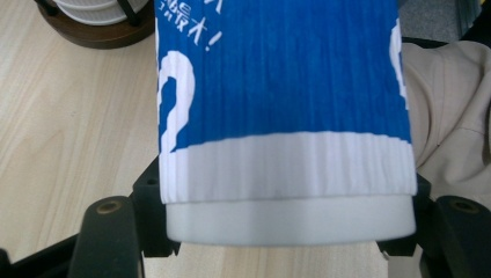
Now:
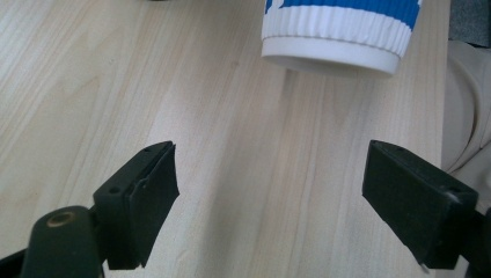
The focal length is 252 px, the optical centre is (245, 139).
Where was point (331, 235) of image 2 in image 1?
[292, 255]
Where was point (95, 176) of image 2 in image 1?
[67, 226]
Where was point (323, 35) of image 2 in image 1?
moved
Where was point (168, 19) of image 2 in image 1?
[124, 66]
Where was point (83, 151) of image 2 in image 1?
[54, 203]
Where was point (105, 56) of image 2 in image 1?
[67, 109]
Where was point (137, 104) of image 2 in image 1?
[101, 152]
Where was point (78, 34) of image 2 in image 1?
[39, 90]
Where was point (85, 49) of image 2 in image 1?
[47, 104]
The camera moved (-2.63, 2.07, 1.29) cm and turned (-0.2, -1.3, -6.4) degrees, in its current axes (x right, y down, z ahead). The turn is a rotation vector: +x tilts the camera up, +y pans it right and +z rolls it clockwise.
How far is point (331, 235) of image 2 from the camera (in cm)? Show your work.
Match in image 1: (292, 255)
Lens distortion: small
Corrected for the turn = (292, 255) rotated by (0.2, 1.3, 6.4) degrees = (285, 259)
Disparity in x = 285 - 331 = -46 px
Pixels from centre = 285 - 245 = 40 px
Depth = (focal length × move right - pixels from centre × move ahead) / disparity = (252 × (-2.63) - 40 × 1.29) / (-46) = (-662.76 - 51.6) / (-46) = -714.36 / (-46) = 15.5 cm
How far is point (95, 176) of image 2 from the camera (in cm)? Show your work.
Match in image 1: (67, 226)
Lens distortion: small
Corrected for the turn = (67, 226) rotated by (0.2, 1.3, 6.4) degrees = (67, 204)
Disparity in x = 67 - 95 = -28 px
Pixels from centre = 67 - 245 = -178 px
Depth = (focal length × move right - pixels from centre × move ahead) / disparity = (252 × (-2.63) - (-178) × 1.29) / (-28) = (-662.76 - (-229.62)) / (-28) = -433.14 / (-28) = 15.5 cm
